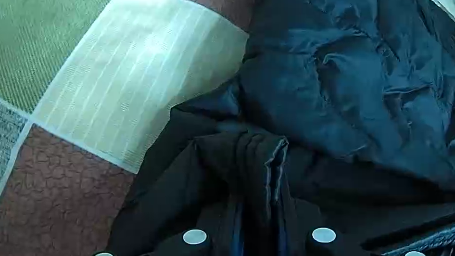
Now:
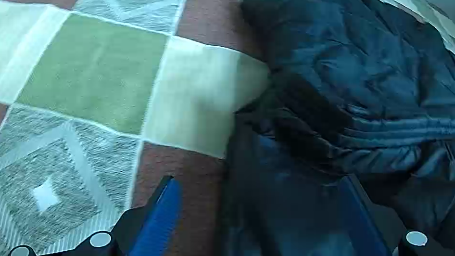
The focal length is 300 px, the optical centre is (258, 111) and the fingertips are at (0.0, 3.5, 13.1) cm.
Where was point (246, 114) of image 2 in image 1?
[186, 114]
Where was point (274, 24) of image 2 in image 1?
out of view
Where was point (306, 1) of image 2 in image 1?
out of view
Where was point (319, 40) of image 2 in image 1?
[334, 22]
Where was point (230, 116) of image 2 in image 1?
[165, 111]
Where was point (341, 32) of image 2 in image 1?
[369, 20]
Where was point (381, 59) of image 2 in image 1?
[414, 70]
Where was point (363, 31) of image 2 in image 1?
[399, 26]
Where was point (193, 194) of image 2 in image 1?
[77, 217]
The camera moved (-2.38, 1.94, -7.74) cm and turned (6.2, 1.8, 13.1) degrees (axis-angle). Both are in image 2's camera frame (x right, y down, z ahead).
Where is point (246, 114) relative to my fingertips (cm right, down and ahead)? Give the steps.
Same point in image 1: (186, 114)
Lens distortion: small
Corrected for the turn = (186, 114) rotated by (-6.2, -1.8, -13.1) degrees = (182, 164)
Parallax in x = 182 - 246 = -64 px
Pixels from centre = 182 - 258 = -76 px
Depth = (focal length × move right - pixels from centre × move ahead) / parallax = (300 × (-2.38) - (-76) × (-7.74)) / (-64) = (-714 - 588.24) / (-64) = -1302.24 / (-64) = 20.3 cm
Right of the camera = (x - centre x) × depth / focal length = (246 - 258) × 20.3 / 300 = -0.8 cm
Down from the camera = (y - centre y) × depth / focal length = (114 - 111) × 20.3 / 300 = 0.2 cm
From the fingertips = (right, down, depth) - fingertips = (-0.8, 0.2, 20.3) - (0.0, 3.5, 13.1) = (-0.8, -3.3, 7.2) cm
Would the fingertips close on that exact spot? no
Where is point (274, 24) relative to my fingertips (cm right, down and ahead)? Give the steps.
Same point in image 1: out of view, so can't triangulate
Depth by eye ≈ 25.8 cm
Right of the camera ≈ 1.5 cm
Down from the camera ≈ -7.8 cm
From the fingertips = (right, down, depth) - fingertips = (1.5, -7.8, 25.8) - (0.0, 3.5, 13.1) = (1.5, -11.3, 12.7) cm
Would the fingertips close on that exact spot? no
